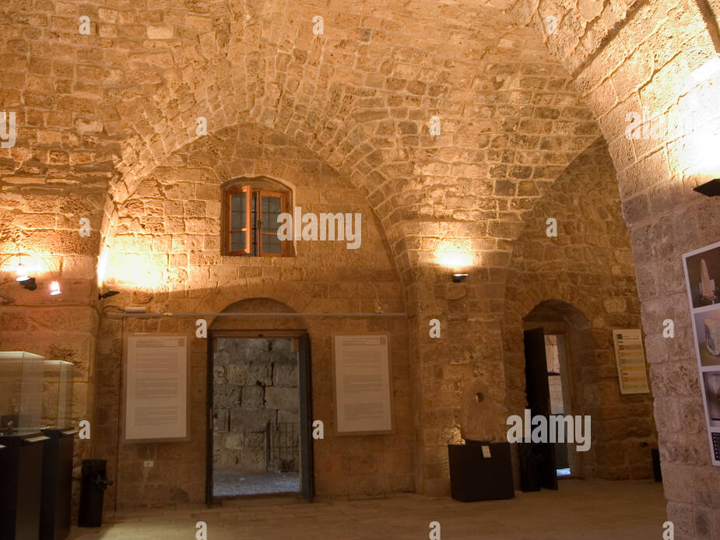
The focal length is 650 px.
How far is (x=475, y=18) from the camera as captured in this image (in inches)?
245

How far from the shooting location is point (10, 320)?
6258mm

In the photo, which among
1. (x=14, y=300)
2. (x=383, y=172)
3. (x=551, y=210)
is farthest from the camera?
(x=551, y=210)

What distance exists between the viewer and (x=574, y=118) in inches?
303

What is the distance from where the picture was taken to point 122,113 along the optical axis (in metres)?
6.31

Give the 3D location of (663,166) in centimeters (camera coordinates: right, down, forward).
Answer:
(169, -58, 375)

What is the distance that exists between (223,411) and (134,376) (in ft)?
14.3

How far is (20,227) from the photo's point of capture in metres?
6.37

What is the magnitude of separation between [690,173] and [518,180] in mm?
4653

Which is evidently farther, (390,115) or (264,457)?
(264,457)

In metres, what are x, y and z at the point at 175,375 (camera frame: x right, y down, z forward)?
(-2.12, 1.21, 7.37)

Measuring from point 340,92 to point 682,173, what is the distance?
4.18 m

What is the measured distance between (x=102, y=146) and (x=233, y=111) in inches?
68.2

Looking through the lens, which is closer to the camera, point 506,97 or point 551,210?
point 506,97

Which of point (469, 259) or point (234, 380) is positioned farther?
point (234, 380)

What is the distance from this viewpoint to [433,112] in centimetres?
736

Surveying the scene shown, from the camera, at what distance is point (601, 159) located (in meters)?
9.94

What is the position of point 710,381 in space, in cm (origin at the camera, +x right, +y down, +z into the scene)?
(175, 56, 339)

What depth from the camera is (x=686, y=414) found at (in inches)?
142

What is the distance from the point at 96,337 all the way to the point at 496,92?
514 cm

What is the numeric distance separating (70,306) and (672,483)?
5.44 meters

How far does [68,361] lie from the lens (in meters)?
6.36

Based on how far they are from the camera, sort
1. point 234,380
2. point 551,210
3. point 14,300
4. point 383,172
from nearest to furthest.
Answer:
1. point 14,300
2. point 383,172
3. point 551,210
4. point 234,380
